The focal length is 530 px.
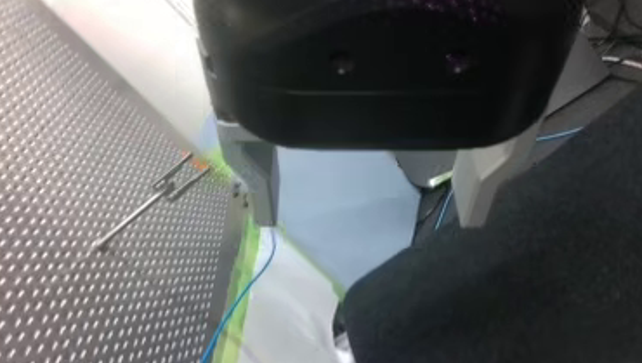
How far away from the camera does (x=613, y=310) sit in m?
0.773

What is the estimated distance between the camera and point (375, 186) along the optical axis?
4.893ft

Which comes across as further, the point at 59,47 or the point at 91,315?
the point at 59,47

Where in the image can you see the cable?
(235, 304)

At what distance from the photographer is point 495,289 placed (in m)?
0.938

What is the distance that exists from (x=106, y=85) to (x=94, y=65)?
4.5 centimetres

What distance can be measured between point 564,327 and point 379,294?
35.7 cm

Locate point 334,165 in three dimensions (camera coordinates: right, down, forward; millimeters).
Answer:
(35, -42, 1432)

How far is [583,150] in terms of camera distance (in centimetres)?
89.5

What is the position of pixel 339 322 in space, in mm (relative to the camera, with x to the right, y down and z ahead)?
(38, 297, 1105)

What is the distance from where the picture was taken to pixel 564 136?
4.313 feet

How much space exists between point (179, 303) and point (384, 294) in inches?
19.16

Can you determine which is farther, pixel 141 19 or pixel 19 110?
pixel 141 19

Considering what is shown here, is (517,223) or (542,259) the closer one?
(542,259)

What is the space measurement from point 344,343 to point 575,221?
494 mm

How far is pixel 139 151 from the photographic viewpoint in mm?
836

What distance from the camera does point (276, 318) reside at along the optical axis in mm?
881

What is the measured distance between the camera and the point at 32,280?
0.524 m
